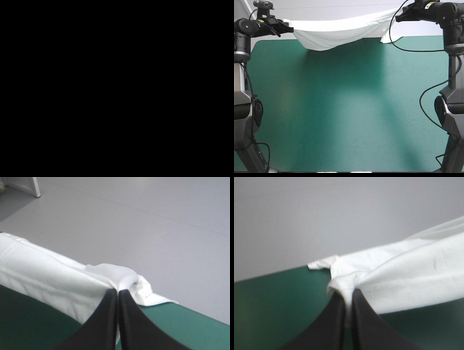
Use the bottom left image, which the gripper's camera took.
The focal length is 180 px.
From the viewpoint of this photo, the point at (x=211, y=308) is 524 mm away.
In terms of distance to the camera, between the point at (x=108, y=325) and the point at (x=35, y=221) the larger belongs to the point at (x=35, y=221).
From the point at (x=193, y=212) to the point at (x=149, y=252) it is 359 mm.
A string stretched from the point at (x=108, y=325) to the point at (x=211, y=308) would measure 546 mm.
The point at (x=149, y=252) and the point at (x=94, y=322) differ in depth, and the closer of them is the point at (x=94, y=322).
